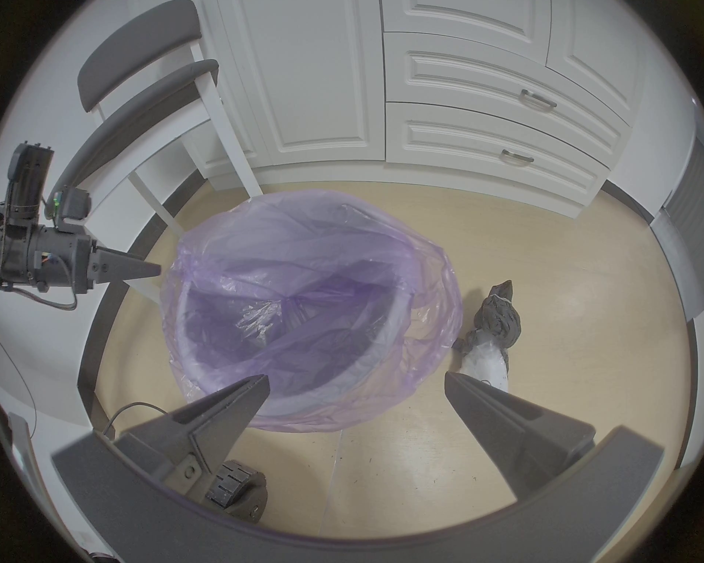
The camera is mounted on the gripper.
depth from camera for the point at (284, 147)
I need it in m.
0.539 m

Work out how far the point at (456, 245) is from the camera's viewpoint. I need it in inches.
17.6 in

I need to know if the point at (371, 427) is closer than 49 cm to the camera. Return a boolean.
true

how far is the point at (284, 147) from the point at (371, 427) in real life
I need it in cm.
78.6 cm

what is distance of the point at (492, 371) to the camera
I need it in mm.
231 mm

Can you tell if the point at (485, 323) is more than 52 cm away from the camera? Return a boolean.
false

